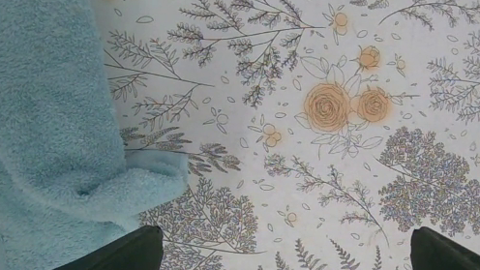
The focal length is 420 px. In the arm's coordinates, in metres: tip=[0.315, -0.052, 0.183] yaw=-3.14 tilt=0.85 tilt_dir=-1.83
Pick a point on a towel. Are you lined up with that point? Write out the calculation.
Towel: at (5, 131)
Where the gripper would land, going straight down: (224, 192)
Gap right in the image ~ -0.121 m
Gap up in the image ~ 0.041 m
Image right, in the arm's axes = (cos(yaw), sin(yaw)) = (cos(-3.14), sin(-3.14)) = (-1.000, -0.002)
Image up, in the arm's axes = (-sin(yaw), cos(yaw)) = (0.002, -1.000)
Move = gap right * image right + gap up * image up = -0.121 * (-1.000, -0.002) + 0.041 * (0.002, -1.000) = (0.121, -0.041) m
Target = tip + move = (0.315, -0.052) + (0.121, -0.041) = (0.436, -0.093) m
Length of the move = sqrt(0.121**2 + (-0.041)**2) = 0.128 m
Lined up (within 0.02 m)? 0.128 >= 0.02, so no
